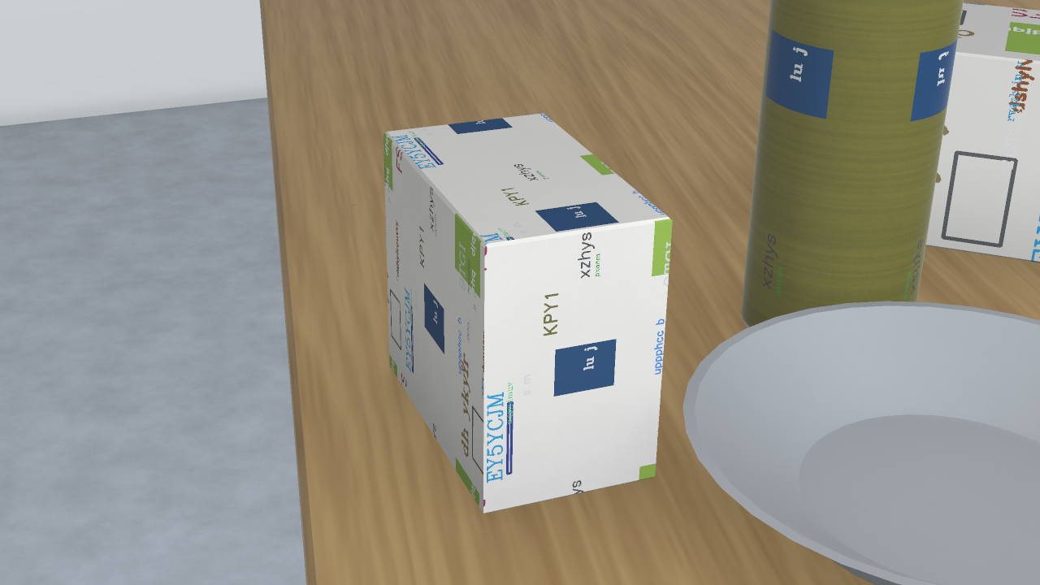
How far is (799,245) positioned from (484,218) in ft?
0.387

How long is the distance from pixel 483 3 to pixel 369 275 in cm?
34.8

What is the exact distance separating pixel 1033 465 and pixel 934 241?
0.148 m

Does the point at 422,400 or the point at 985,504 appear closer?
the point at 985,504

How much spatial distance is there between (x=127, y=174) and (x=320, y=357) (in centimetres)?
227.5

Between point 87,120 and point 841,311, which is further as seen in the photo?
point 87,120

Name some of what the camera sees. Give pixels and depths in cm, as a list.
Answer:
- box (526, 306): 34.4 cm

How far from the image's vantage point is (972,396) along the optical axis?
407 millimetres

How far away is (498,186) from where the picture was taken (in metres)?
0.364

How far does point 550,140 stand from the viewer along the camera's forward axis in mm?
394

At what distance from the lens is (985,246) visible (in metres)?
0.510

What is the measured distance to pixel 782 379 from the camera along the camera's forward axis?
401 mm

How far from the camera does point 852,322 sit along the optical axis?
418 millimetres

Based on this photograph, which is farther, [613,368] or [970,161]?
[970,161]

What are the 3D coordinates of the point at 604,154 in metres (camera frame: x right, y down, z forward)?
(0.035, -0.057, 0.595)

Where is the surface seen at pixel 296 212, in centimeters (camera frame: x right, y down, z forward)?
(-8.3, -3.0, 53.6)

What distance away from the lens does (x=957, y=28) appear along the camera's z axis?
402 millimetres

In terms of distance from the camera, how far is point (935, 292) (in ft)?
1.589
